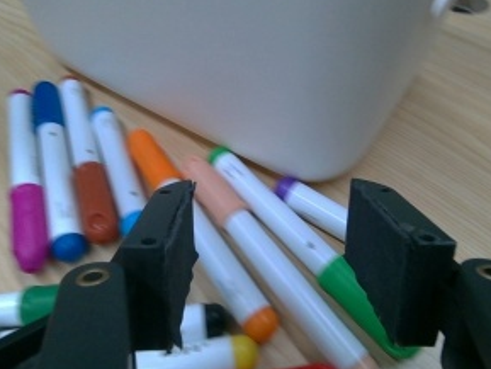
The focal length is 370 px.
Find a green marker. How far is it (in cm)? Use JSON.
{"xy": [321, 261], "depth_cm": 16.1}
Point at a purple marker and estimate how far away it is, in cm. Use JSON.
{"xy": [29, 232], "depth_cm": 17.1}
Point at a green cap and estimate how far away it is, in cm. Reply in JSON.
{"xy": [337, 278], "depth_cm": 15.5}
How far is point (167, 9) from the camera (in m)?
0.16
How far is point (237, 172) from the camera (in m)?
0.19
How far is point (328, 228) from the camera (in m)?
0.18
